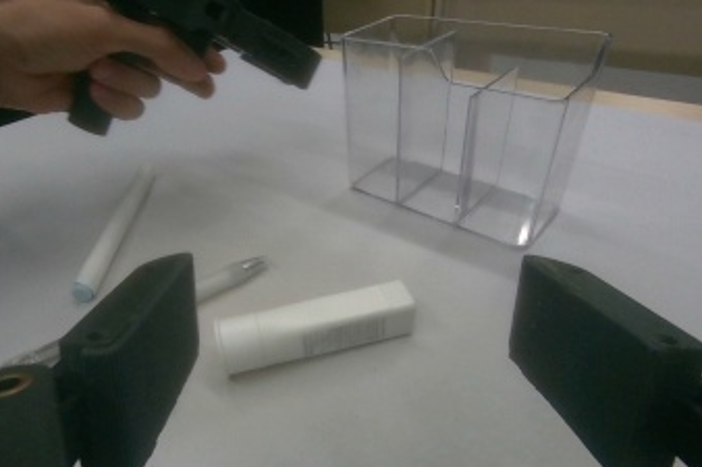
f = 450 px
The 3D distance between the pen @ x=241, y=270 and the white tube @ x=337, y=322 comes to eight centimetres.
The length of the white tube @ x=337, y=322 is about nine centimetres.
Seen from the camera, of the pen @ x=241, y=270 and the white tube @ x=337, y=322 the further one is the pen.
